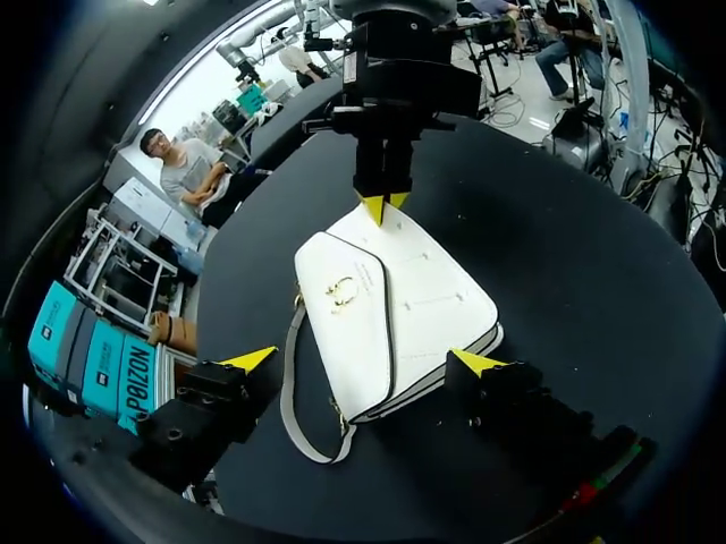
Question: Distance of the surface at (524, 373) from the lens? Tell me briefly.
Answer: Depth: 6.9 cm.

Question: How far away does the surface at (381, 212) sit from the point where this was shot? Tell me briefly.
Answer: 22.1 cm.

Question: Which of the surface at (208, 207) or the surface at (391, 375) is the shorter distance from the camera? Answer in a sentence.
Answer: It looks like the surface at (391, 375) is nearer.

